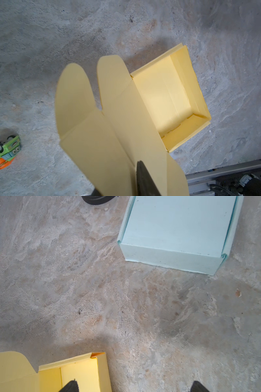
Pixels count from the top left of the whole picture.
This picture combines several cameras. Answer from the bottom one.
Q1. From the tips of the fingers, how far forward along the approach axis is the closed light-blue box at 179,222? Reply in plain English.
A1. Counting only the direction the gripper points, the closed light-blue box at 179,222 is ahead of the jaw tips by 6.2 in.

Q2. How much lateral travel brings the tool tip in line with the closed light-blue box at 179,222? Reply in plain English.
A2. Seen from the wrist camera, the closed light-blue box at 179,222 is offset from the fingertips by 2.8 in right.

